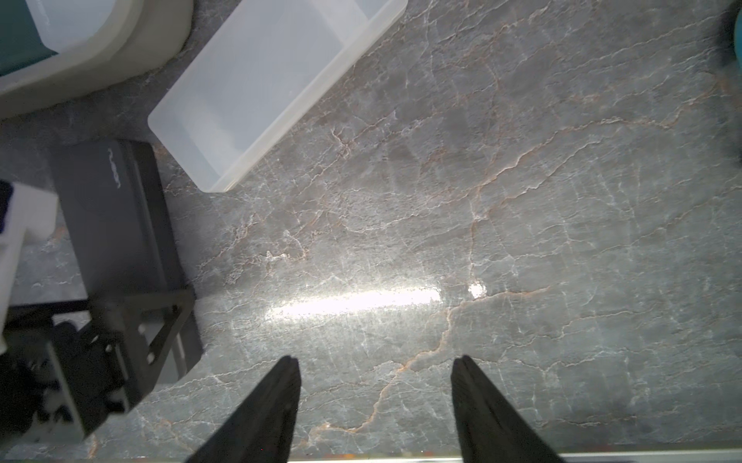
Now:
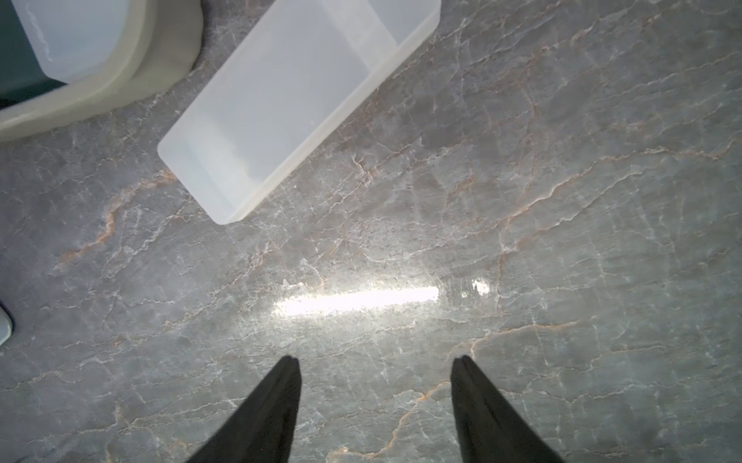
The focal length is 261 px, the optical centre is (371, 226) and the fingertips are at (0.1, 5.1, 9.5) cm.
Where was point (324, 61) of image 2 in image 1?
[301, 36]
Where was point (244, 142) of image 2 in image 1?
[229, 113]
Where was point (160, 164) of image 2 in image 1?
[152, 140]
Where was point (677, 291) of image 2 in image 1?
[639, 256]
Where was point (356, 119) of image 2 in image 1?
[335, 94]
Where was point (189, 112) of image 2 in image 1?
[178, 86]
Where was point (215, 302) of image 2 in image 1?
[201, 275]
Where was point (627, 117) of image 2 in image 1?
[583, 89]
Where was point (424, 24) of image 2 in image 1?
[391, 0]
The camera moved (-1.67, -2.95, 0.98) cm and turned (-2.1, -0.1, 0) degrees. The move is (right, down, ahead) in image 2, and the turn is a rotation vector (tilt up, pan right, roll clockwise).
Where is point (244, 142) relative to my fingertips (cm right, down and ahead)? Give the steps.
Match in image 1: (229, 113)
Lens distortion: small
Without the rotation = (229, 113) rotated by (2.1, 0.1, 0) degrees = (227, 102)
Shift in y = 102 − 142 = -40 px
Pixels from centre = 102 − 226 = -124 px
Depth = (focal length × move down − pixels from centre × move ahead) / shift = (261 × (-2.95) − (-124) × 0.98) / (-40) = (-769.95 − (-121.52)) / (-40) = -648.43 / (-40) = 16.2 cm
Right of the camera ≈ -7.9 cm
Down from the camera ≈ -4.9 cm
From the fingertips = (right, down, depth) − fingertips = (-7.9, -4.9, 16.2) − (0.1, 5.1, 9.5) = (-8.0, -10.0, 6.7) cm
Between the fingers? no
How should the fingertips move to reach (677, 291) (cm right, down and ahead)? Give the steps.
Match in image 1: (639, 256)
Lens distortion: small
Without the rotation = (639, 256) rotated by (2.1, 0.1, 0) degrees = (639, 246)
Shift in y = 246 − 291 = -45 px
Pixels from centre = 246 − 226 = 20 px
Depth = (focal length × move down − pixels from centre × move ahead) / shift = (261 × (-2.95) − 20 × 0.98) / (-45) = (-769.95 − 19.6) / (-45) = -789.55 / (-45) = 17.5 cm
Right of the camera ≈ 20.6 cm
Down from the camera ≈ 4.1 cm
From the fingertips = (right, down, depth) − fingertips = (20.6, 4.1, 17.5) − (0.1, 5.1, 9.5) = (20.5, -1.0, 8.0) cm
Between the fingers? no
